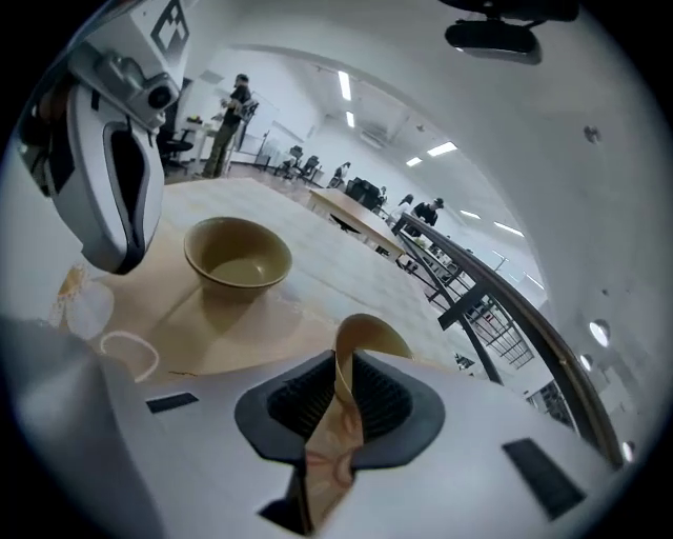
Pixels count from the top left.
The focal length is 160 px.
Of the pair the surface at (439, 336) and the surface at (210, 280), the one farther out is the surface at (439, 336).
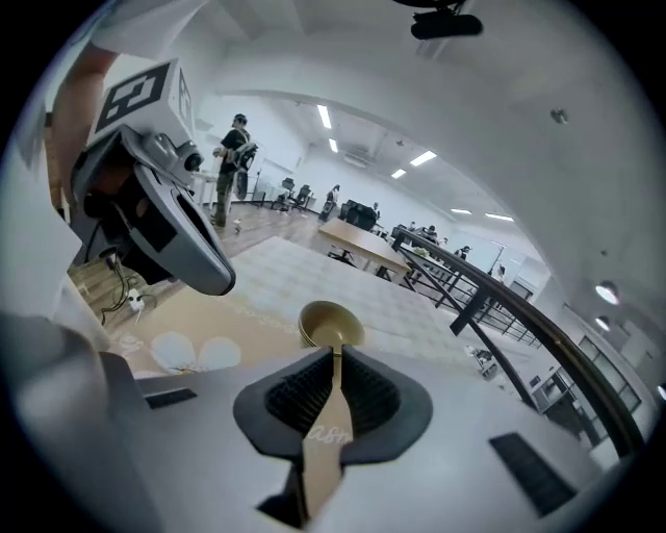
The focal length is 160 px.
Of the pair the surface at (226, 142) and the surface at (306, 159), the one farther out is the surface at (306, 159).
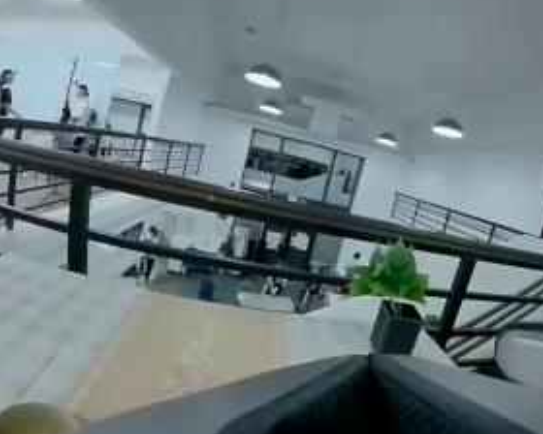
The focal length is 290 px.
Of the pair the surface at (375, 359) and the surface at (146, 353), the one farther out is the surface at (146, 353).
